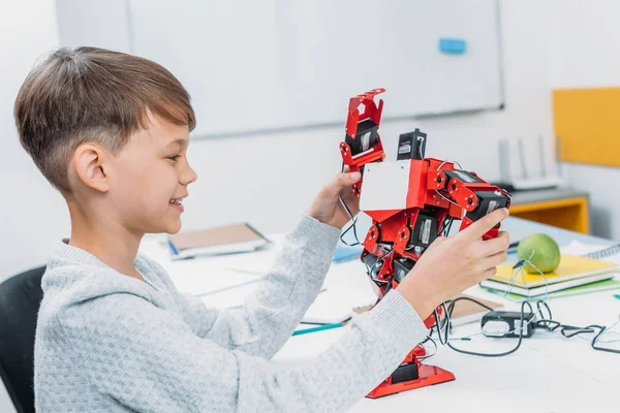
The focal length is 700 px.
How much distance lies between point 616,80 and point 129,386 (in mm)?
3051

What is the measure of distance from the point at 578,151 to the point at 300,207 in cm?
147

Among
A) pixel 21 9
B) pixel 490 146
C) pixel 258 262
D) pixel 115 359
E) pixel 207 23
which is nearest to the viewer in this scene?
pixel 115 359

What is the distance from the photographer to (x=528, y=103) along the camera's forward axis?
3654mm

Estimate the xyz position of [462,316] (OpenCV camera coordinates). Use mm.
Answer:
(293, 211, 1336)

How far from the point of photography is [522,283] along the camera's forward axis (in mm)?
1471

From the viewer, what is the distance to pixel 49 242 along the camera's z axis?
8.87 feet

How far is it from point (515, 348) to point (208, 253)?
108 centimetres

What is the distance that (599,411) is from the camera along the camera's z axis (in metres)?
0.95

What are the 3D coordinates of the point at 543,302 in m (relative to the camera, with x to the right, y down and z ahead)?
(0.46, 0.19, 1.38)

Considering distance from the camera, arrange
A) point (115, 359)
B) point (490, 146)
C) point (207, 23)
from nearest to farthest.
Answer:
point (115, 359) < point (207, 23) < point (490, 146)

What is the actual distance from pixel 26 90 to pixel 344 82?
242 centimetres

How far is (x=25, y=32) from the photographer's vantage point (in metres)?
2.56

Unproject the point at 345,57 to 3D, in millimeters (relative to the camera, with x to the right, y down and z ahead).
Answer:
(166, -697, 3246)

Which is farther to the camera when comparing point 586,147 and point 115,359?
point 586,147

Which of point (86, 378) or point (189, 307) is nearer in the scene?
point (86, 378)

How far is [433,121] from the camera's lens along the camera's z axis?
347 cm

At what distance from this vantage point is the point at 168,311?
3.13 feet

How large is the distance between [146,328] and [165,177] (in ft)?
0.72

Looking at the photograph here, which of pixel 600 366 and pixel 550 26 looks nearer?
pixel 600 366

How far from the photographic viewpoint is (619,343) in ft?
3.88

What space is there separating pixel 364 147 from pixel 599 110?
261cm

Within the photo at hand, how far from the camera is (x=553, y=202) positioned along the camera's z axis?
3.29m
